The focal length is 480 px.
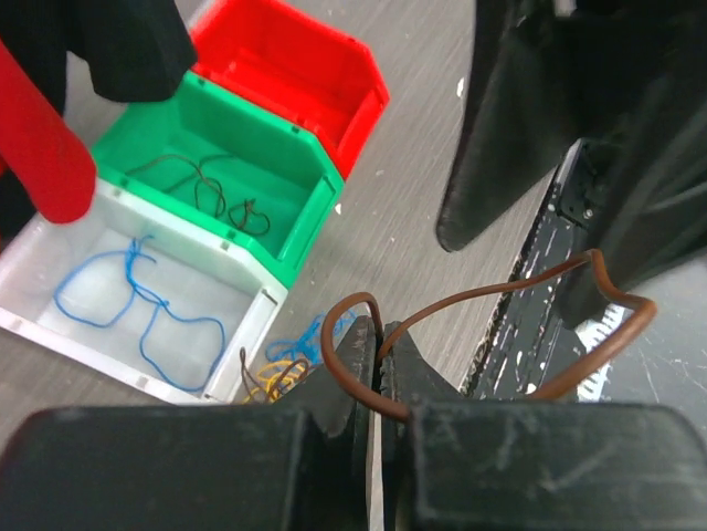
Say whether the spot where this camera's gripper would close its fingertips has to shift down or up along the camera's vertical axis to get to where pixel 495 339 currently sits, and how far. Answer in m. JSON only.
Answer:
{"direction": "down", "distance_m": 0.056}

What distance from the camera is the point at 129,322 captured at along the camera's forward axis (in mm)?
409

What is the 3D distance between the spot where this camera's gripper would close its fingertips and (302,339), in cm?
29.5

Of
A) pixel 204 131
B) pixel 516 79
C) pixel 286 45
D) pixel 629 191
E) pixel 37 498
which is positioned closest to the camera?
pixel 37 498

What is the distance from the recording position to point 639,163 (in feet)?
0.374

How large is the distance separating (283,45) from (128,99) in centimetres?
23.7

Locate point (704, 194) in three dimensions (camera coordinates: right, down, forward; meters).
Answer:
(0.097, -0.020, 0.126)

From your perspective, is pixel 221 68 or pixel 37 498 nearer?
pixel 37 498

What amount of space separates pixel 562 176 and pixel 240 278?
0.398m

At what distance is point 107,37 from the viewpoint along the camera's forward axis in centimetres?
27.0

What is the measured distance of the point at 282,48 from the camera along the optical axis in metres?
0.500

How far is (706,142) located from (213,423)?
0.450ft

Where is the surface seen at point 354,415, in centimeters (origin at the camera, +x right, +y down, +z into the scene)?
(0.0, 2.3, 7.4)

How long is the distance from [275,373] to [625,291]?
0.336m

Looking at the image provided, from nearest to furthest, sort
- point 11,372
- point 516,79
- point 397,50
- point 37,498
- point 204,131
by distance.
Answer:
point 37,498
point 516,79
point 11,372
point 204,131
point 397,50

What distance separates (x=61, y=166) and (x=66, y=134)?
0.023 metres

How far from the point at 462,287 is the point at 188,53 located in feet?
1.062

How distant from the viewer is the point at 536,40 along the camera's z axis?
156 millimetres

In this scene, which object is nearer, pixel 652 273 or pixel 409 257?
pixel 652 273

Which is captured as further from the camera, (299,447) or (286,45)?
(286,45)

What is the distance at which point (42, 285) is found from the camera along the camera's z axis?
38.2 cm

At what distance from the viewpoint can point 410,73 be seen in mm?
569

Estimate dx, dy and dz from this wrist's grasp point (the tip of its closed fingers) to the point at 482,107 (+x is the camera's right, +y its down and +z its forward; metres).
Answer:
(0.036, -0.072, 0.009)

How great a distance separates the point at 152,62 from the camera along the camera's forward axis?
0.288 meters

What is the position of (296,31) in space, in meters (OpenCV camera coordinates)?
(-0.056, -0.231, 0.475)

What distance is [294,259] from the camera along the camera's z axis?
0.421 metres

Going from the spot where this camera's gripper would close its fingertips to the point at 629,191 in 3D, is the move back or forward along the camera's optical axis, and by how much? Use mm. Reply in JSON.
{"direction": "back", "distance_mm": 34}
